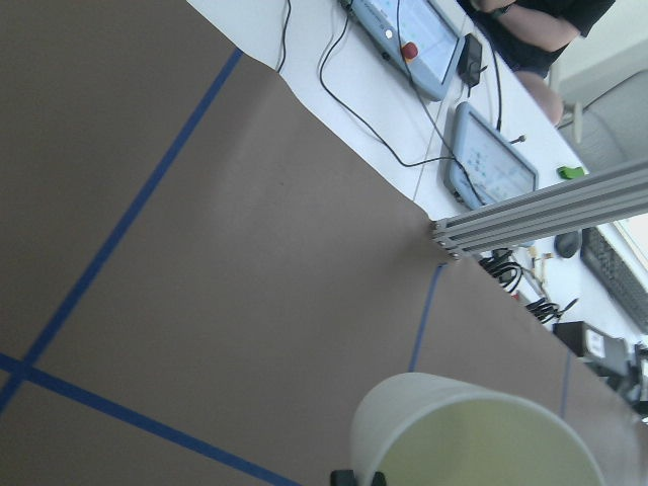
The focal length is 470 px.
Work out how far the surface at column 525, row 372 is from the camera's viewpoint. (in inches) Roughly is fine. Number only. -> 31
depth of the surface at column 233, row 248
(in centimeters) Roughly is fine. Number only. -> 49
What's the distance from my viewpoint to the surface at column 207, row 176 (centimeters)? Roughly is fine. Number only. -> 49
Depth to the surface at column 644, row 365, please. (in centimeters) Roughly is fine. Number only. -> 129
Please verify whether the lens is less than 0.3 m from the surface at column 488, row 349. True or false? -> False.
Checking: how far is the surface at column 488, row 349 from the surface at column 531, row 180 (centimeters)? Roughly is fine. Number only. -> 53
